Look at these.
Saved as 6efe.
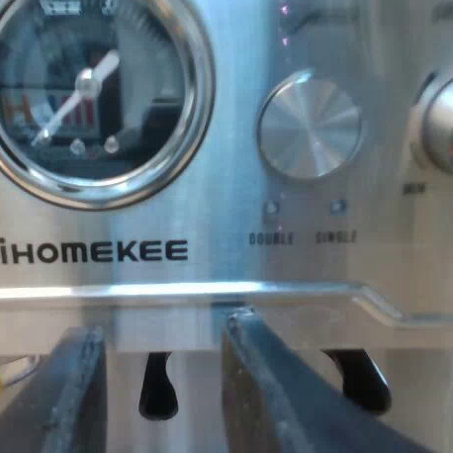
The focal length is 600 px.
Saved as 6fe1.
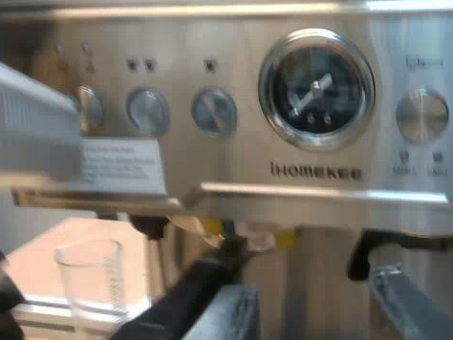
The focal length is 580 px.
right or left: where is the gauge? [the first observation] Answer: Left
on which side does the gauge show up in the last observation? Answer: Right
